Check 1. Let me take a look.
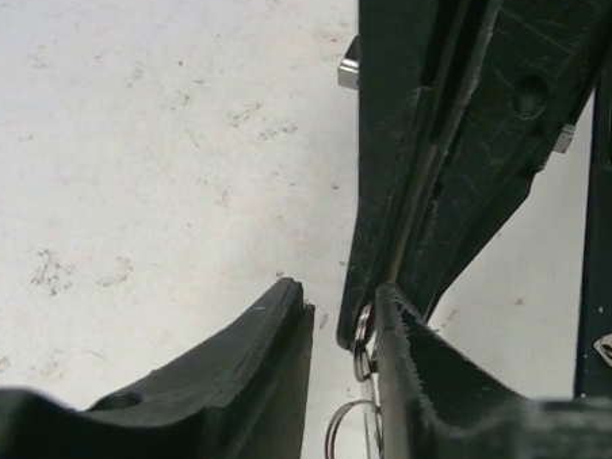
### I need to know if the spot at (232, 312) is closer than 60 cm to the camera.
Yes

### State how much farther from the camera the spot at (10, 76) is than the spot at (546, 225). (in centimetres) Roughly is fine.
13 cm

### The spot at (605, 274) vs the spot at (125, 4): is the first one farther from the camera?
No

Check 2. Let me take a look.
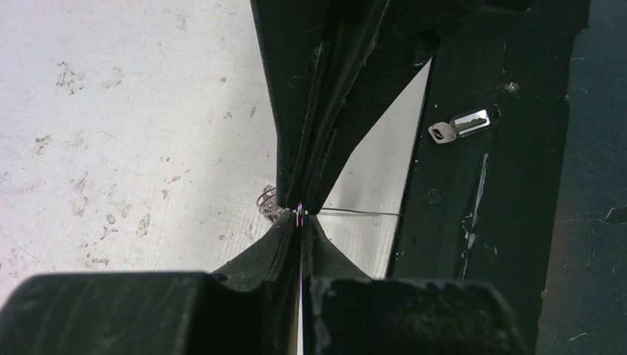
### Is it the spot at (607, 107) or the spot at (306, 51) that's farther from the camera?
The spot at (607, 107)

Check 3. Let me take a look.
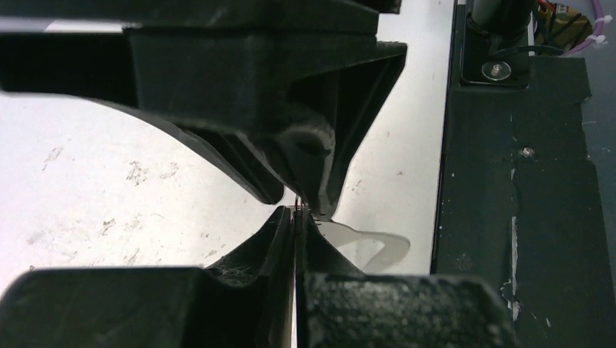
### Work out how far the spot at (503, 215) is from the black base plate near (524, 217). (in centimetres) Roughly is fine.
2 cm

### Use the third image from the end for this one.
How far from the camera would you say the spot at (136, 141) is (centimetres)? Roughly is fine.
47 cm

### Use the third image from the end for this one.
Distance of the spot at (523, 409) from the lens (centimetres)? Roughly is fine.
3 cm

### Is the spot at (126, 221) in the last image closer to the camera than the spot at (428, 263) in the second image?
No

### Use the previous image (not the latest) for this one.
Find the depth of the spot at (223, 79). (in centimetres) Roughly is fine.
31 cm

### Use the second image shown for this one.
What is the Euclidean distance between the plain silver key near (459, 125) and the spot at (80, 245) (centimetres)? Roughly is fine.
37 cm

